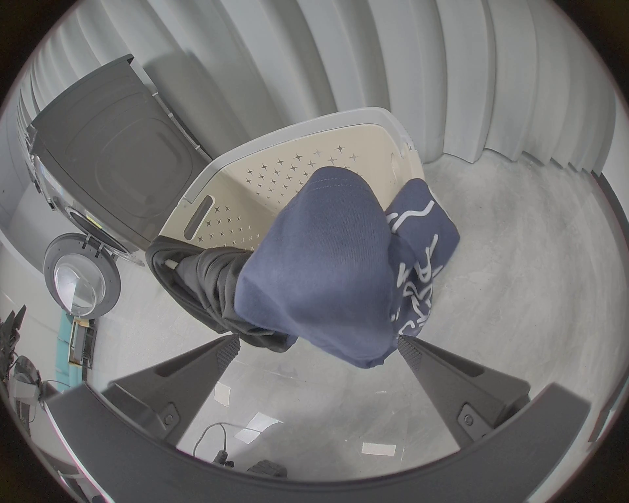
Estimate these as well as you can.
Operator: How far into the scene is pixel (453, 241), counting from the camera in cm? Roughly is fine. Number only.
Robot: 8
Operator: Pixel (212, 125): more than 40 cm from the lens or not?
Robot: Yes.
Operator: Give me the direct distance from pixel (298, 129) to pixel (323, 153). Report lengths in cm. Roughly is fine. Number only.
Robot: 6
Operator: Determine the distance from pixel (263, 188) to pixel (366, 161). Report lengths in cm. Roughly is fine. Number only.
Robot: 24
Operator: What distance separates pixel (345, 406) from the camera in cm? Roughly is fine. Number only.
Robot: 30
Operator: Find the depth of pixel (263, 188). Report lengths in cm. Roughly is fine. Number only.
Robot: 38
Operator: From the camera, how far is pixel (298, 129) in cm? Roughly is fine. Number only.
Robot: 25
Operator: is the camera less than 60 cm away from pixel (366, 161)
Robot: Yes.
